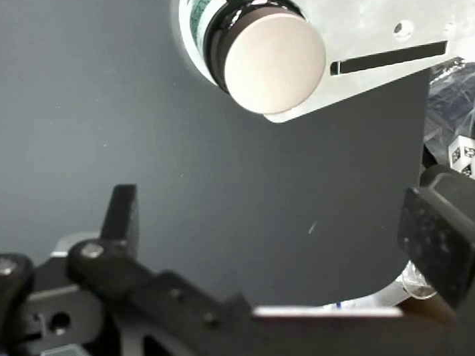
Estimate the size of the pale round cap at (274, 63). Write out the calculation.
Physical size ≈ 5.4 cm
Edge pixels: (249, 110), (300, 16)
Size in pixels = √((300 - 249)² + (110 - 16)²) = 107 px
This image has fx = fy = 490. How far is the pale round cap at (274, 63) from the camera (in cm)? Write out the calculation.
Distance = focal length · physical size / size in pixels = 490 · 5.4 / 107 = 24.7 cm
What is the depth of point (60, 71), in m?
0.383
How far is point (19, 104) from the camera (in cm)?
39.1
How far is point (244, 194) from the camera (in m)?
0.466
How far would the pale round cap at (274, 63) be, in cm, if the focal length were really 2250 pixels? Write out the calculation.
Distance = focal length · physical size / size in pixels = 2250 · 5.4 / 107 = 113.6 cm
